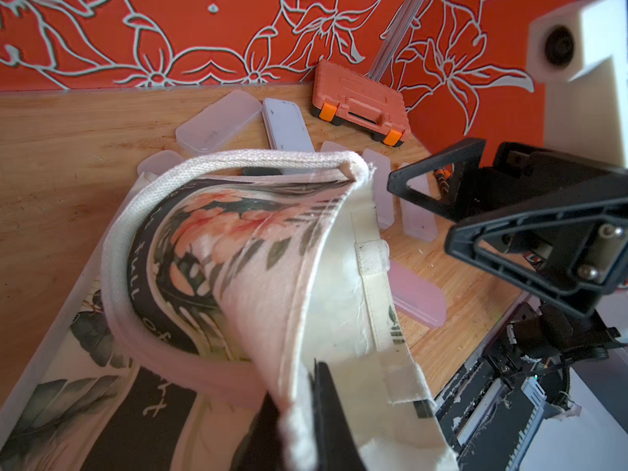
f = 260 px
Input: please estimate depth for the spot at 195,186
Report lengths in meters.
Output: Approximately 0.17 meters.
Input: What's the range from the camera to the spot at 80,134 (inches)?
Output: Approximately 16 inches.
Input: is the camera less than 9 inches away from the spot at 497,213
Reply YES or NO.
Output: YES.
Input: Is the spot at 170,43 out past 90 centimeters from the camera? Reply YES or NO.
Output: NO.
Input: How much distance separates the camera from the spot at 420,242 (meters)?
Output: Approximately 0.58 meters.
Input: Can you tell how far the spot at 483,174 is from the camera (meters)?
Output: Approximately 0.22 meters.
